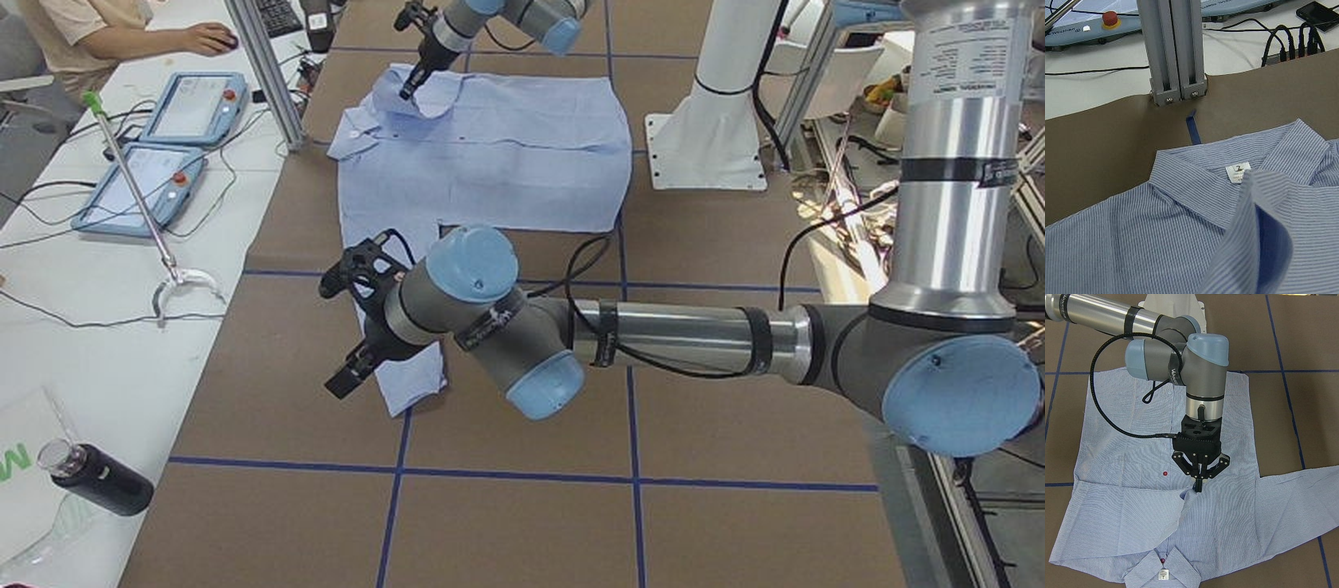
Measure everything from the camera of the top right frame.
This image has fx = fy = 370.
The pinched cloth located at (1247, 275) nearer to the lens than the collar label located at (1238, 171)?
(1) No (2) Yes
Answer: (2)
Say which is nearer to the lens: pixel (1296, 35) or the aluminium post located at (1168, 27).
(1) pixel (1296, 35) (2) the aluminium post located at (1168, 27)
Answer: (2)
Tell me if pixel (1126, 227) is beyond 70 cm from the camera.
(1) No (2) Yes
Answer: (1)
